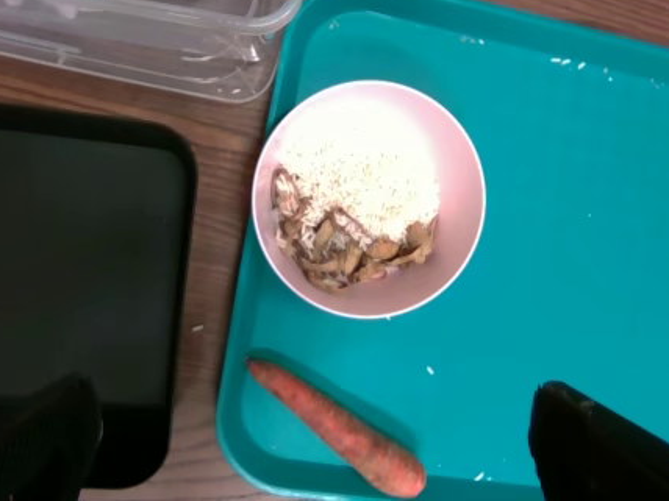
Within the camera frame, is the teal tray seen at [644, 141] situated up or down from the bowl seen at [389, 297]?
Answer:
up
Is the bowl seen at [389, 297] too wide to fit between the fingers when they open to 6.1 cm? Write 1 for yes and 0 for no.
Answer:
1
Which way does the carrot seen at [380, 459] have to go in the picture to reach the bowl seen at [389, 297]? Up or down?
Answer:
up
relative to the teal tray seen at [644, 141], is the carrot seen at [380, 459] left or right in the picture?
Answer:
left
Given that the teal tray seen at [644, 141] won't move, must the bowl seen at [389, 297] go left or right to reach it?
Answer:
right
